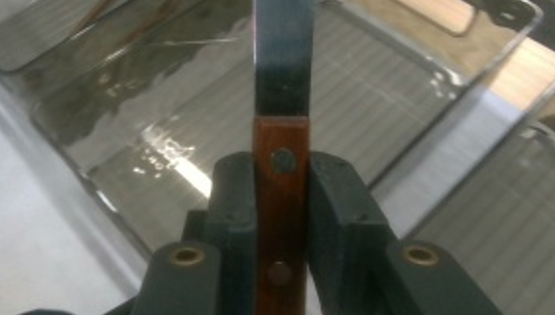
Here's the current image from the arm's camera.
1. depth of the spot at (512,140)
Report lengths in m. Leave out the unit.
0.31
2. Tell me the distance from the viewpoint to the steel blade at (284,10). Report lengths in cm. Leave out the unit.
9
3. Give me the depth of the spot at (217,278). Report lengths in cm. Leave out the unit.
6
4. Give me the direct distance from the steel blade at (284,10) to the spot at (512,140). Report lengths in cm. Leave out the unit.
28
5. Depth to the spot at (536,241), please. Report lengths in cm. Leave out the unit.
27
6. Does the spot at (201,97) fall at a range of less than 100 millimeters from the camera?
nope
